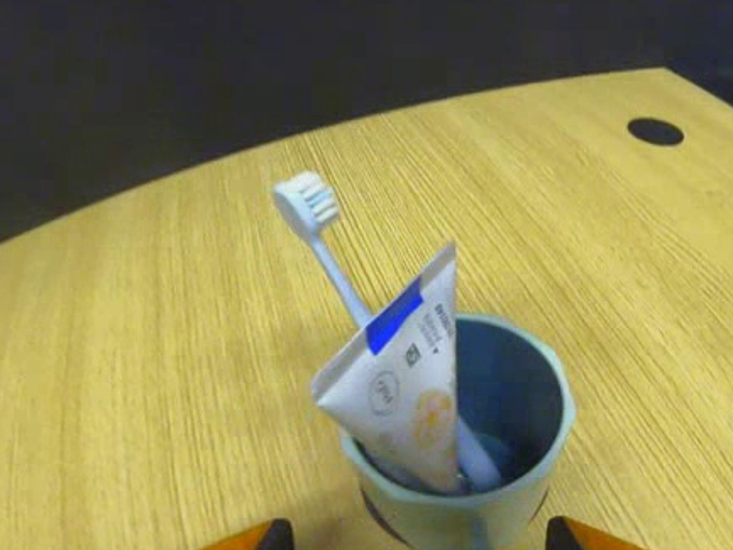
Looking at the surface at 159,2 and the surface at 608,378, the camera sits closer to the surface at 608,378.
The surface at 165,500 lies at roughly 271mm from the camera.
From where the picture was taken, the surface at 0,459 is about 308mm away.
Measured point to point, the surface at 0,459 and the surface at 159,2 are 396mm apart.
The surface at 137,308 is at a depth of 385mm.
